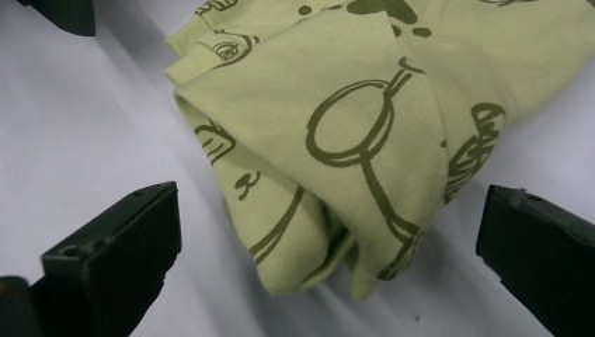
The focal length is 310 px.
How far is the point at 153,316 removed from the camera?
112 mm

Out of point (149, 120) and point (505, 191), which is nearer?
point (505, 191)

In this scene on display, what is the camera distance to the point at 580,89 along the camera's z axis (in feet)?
0.423

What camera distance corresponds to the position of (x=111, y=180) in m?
0.140

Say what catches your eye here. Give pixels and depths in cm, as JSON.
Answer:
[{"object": "white tabletop", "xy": [86, 118], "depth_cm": 15.9}]

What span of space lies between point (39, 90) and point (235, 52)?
131mm

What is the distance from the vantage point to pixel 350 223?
0.222 feet

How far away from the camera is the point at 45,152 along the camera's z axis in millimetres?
153

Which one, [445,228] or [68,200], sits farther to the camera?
[68,200]

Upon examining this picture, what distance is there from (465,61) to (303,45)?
55 mm

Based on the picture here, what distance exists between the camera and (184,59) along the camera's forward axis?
13.3 cm

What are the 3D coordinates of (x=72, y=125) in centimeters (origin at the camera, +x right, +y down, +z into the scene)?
(-11.8, -2.2, 15.8)

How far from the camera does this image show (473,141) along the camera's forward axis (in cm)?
7.9

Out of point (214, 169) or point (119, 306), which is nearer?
point (119, 306)

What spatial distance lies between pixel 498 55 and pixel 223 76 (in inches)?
3.78

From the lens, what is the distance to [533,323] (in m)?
0.097

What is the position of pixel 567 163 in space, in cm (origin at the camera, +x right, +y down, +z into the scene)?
(10.4, -0.2, 11.6)
